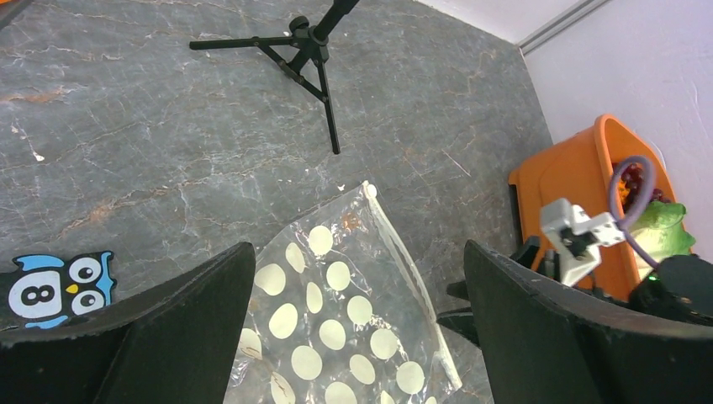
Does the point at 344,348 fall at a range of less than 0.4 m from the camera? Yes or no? Yes
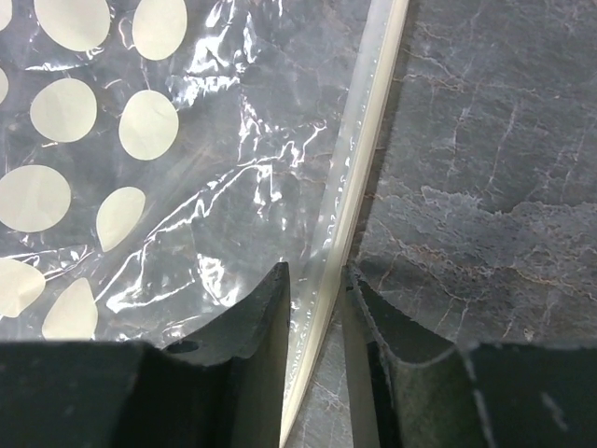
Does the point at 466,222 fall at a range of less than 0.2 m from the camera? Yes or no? Yes
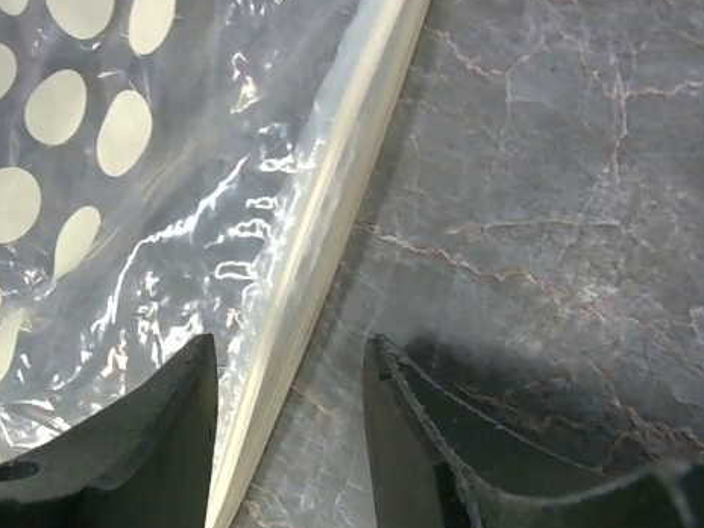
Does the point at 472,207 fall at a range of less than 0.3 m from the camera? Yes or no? Yes
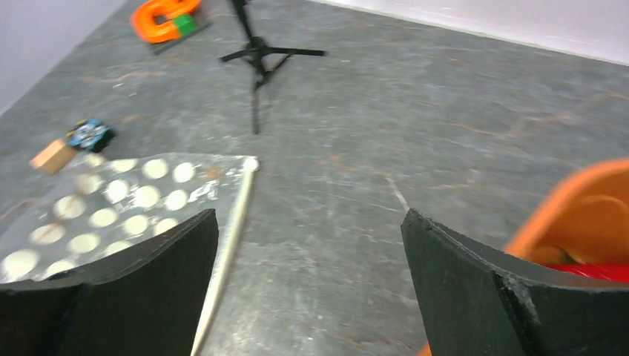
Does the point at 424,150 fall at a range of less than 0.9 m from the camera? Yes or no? Yes
